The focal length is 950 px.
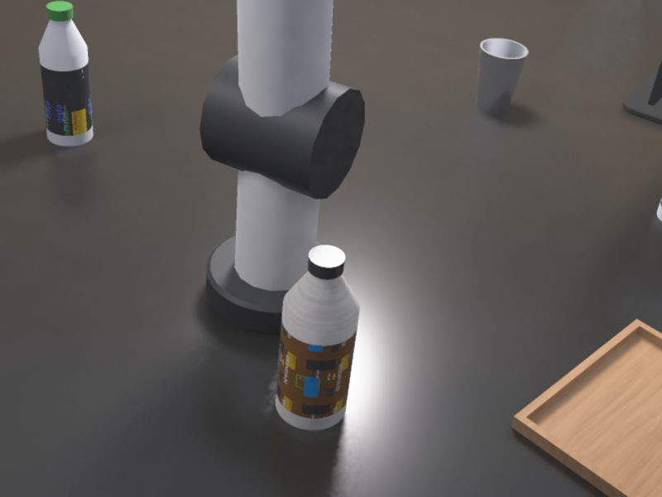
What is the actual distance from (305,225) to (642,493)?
0.387 metres

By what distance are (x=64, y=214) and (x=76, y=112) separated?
164mm

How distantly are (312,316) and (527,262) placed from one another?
1.290 ft

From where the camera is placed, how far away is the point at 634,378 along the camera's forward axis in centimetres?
94.0

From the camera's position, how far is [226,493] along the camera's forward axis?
786 millimetres

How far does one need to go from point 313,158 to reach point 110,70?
659mm

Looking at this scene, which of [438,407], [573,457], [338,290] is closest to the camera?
[338,290]

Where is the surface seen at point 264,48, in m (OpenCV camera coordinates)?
(-0.056, -0.167, 0.793)

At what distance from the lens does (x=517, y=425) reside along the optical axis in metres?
0.869

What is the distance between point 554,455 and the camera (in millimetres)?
850

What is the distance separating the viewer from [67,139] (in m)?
1.199

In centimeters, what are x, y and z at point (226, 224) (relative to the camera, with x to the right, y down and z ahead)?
(-12.1, -2.7, 109.6)

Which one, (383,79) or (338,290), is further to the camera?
(383,79)

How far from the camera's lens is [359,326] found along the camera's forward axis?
97.2cm

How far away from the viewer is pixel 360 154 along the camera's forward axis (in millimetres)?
1253

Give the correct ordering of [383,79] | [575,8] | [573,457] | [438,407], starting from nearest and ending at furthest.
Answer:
1. [573,457]
2. [438,407]
3. [383,79]
4. [575,8]

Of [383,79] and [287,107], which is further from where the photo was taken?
[383,79]

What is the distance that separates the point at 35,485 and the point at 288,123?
36.8 centimetres

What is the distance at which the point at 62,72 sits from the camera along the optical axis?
1.145m

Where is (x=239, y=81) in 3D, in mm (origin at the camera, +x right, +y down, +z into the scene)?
(-81, -148, 845)

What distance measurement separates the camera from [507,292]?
1040mm

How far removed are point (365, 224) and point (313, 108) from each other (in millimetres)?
316

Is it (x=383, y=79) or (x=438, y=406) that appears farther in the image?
(x=383, y=79)
